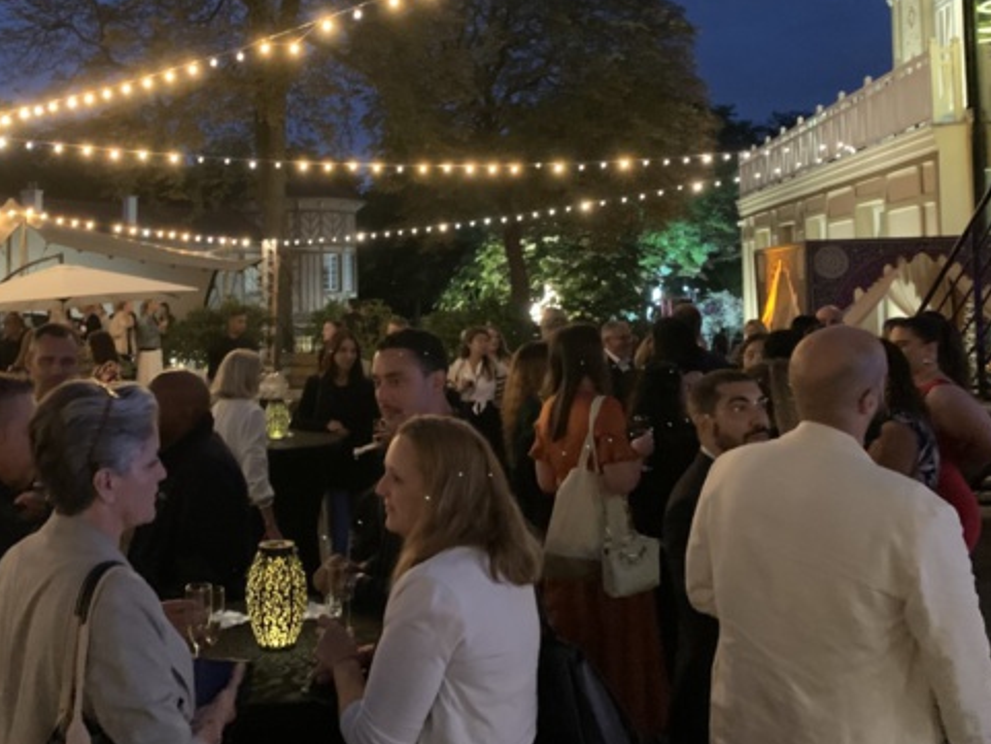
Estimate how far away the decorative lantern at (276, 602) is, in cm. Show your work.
Endpoints: (276, 539), (276, 651)
Actual size ≈ 31.0 cm
Size in the image = 651 − 539 = 112 px
Focal length ≈ 1180 px
Depth = focal length × actual size ÷ size in the image = 1180 × 31.0 ÷ 112 = 326.6 cm
